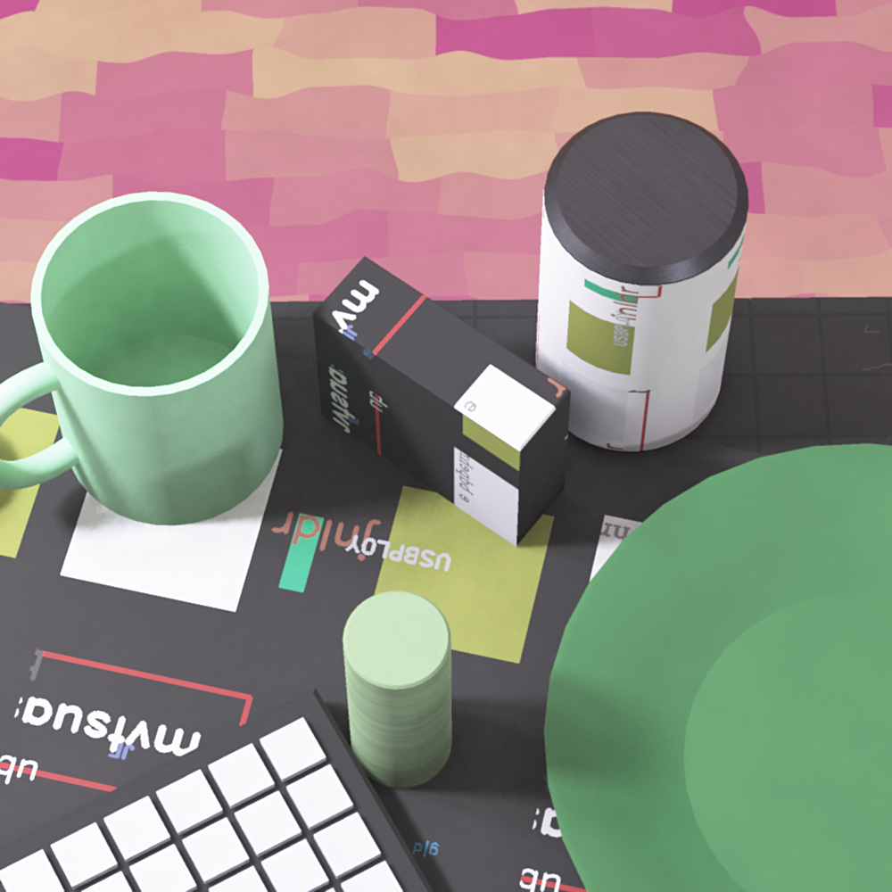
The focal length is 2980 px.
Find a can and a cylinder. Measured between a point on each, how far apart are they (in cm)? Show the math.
Can: at (640, 276), depth ≈ 94.3 cm
Cylinder: at (399, 688), depth ≈ 91.6 cm
Offset in the image plane ≈ 14.9 cm
Depth offset = 94.3 - 91.6 = 2.7 cm
Total distance = √(offset in the image plane² + depth offset²) = √(14.9² + 2.7²) = 15.1 cm
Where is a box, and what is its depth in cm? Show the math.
Location: (441, 400)
Edge pixels: (313, 312), (564, 482)
Apparent span = √((564 - 313)² + (482 - 312)²) = 303 px
Physical span ≈ 10.9 cm
Depth = focal length × physical span / apparent span = 2980 × 10.9 / 303 = 107.2 cm
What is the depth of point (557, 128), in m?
1.917
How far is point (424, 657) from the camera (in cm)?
92.0
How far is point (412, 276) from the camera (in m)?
1.865
